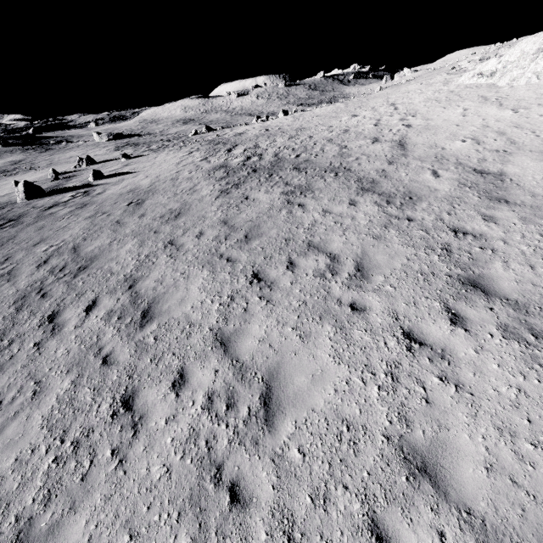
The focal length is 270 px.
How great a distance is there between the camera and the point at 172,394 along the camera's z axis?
5.38 m

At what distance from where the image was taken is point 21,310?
7.96m

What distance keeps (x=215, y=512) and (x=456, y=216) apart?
9.28 meters

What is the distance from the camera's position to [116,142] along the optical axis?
6053 cm

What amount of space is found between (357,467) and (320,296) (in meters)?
3.57

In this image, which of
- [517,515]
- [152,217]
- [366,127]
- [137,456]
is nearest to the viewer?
[517,515]

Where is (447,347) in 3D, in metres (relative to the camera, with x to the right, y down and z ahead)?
(3.35, 1.45, 5.17)

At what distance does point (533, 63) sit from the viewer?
51.2ft

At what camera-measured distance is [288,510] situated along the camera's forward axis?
379 cm

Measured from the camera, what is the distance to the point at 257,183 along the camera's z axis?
13.7 meters

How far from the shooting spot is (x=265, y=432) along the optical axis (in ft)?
15.1

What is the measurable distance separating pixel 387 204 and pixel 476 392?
6763mm

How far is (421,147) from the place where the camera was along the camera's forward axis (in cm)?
1344

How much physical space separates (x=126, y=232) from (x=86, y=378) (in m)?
6.81

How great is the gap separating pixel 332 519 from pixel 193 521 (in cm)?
196

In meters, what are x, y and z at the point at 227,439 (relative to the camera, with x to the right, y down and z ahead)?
(-0.74, 2.84, 4.61)

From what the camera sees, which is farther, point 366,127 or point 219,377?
point 366,127

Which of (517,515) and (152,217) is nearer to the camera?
(517,515)

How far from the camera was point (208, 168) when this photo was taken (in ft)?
59.3

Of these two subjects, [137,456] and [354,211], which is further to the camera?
[354,211]

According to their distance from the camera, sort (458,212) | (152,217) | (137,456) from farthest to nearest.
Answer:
(152,217) > (458,212) > (137,456)

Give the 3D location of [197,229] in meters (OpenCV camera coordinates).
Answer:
(-2.88, -1.63, 10.52)

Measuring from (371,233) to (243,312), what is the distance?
15.4 feet
